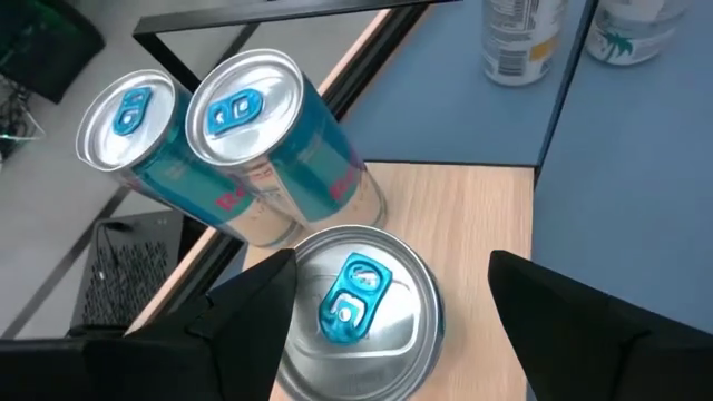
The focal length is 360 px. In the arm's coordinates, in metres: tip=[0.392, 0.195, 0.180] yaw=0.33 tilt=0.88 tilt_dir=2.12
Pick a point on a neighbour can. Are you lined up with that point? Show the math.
Neighbour can: at (520, 21)
Spot straight below the gripper: (393, 267)
Error right in the image ≈ 0.082 m
Error up in the image ≈ 0.185 m
Image right, in the arm's axes = (cos(yaw), sin(yaw)) = (cos(0.33), sin(0.33)) = (0.946, 0.324)
Image up, in the arm's axes = (-sin(yaw), cos(yaw)) = (-0.324, 0.946)
Move = error right × image right + error up × image up = 0.082 × (0.946, 0.324) + 0.185 × (-0.324, 0.946) = (0.018, 0.202) m
Goal = tip + move = (0.392, 0.195) + (0.018, 0.202) = (0.410, 0.397) m
Length of the move = √(0.018² + 0.202²) = 0.203 m
Lined up (within 0.02 m)? 0.203 ≥ 0.02, so no
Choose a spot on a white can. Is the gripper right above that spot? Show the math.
White can: at (632, 29)
Spot straight below the gripper: (393, 267)
Error right in the image ≈ 0.159 m
Error up in the image ≈ 0.189 m
Image right, in the arm's axes = (cos(yaw), sin(yaw)) = (cos(0.33), sin(0.33)) = (0.946, 0.324)
Image up, in the arm's axes = (-sin(yaw), cos(yaw)) = (-0.324, 0.946)
Move = error right × image right + error up × image up = 0.159 × (0.946, 0.324) + 0.189 × (-0.324, 0.946) = (0.089, 0.230) m
Goal = tip + move = (0.392, 0.195) + (0.089, 0.230) = (0.481, 0.425) m
Length of the move = √(0.089² + 0.230²) = 0.247 m
Lined up (within 0.02 m)? 0.247 ≥ 0.02, so no
